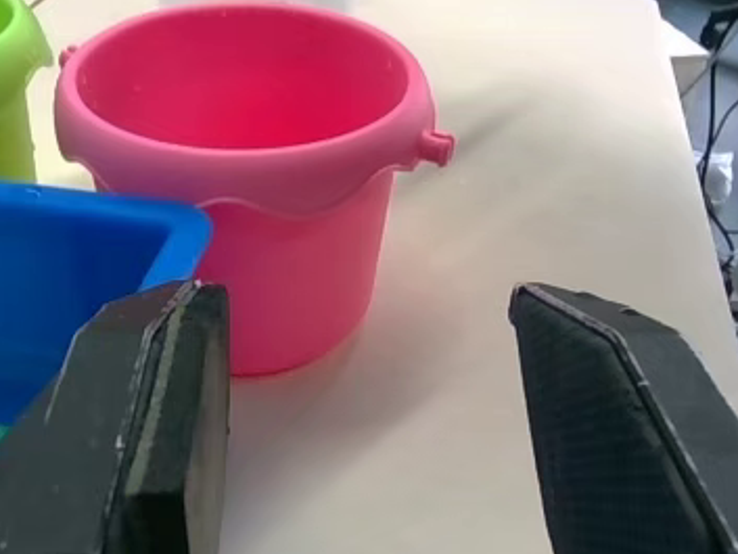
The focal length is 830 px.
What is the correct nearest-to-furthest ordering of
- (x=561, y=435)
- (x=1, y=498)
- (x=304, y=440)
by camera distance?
(x=1, y=498) < (x=561, y=435) < (x=304, y=440)

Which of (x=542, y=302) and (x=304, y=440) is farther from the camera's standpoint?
(x=304, y=440)

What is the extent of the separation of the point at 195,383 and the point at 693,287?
310mm

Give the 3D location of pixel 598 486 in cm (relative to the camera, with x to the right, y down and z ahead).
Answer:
(2.0, 1.8, 7.2)

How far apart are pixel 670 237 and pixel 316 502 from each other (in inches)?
8.46

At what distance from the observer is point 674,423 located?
0.208 feet

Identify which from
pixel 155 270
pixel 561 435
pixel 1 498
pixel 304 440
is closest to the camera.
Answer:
pixel 1 498

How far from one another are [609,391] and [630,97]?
1.462ft

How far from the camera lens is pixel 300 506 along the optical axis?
23.5cm

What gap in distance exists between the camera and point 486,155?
41.5 centimetres

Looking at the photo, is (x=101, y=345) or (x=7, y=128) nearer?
(x=101, y=345)

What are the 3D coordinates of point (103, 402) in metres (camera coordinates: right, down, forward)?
(-0.021, 0.010, 0.062)

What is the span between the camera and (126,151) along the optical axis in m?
0.227

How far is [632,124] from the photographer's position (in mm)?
456

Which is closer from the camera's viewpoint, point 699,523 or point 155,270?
point 699,523

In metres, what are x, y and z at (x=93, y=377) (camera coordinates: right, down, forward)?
(-0.023, 0.008, 0.065)

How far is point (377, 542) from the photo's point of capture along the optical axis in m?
0.227

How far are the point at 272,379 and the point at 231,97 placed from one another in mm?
108

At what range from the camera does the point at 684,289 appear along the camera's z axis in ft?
1.107

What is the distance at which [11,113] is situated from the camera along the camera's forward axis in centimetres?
26.3

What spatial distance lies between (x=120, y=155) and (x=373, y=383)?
11.2 centimetres

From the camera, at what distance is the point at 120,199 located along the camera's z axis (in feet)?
0.738

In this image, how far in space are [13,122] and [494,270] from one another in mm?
188
